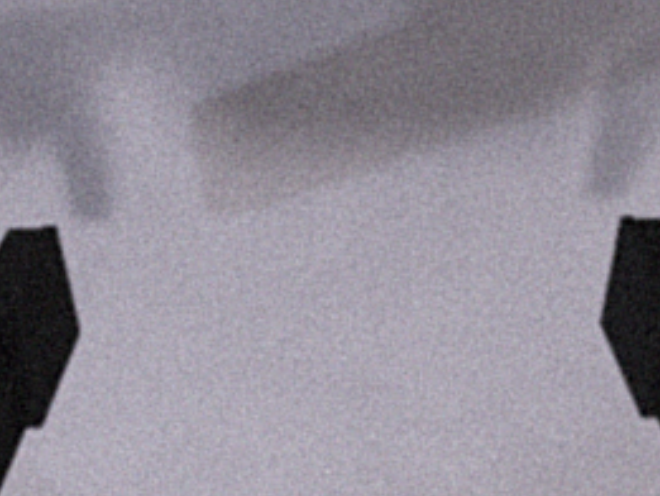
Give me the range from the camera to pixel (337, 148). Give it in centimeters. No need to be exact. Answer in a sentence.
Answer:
The picture puts pixel (337, 148) at a depth of 13 centimetres.
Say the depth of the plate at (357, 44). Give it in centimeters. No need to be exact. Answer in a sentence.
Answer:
Along the camera's viewing axis, the plate at (357, 44) is 12 centimetres out.
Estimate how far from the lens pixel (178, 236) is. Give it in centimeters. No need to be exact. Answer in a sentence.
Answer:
The picture puts pixel (178, 236) at a depth of 14 centimetres.
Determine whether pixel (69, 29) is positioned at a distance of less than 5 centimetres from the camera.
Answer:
No.
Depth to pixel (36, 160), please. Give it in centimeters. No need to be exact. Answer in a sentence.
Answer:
Measured from the camera, pixel (36, 160) is 13 centimetres away.
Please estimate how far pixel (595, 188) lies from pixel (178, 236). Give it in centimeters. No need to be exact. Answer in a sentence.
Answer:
Measured in 3D, the distance from pixel (595, 188) to pixel (178, 236) is 7 centimetres.
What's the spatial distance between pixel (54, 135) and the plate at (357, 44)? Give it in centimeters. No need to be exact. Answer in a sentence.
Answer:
The distance from pixel (54, 135) to the plate at (357, 44) is 5 centimetres.
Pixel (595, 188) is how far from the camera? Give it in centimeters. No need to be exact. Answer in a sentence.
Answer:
The depth of pixel (595, 188) is 13 centimetres.
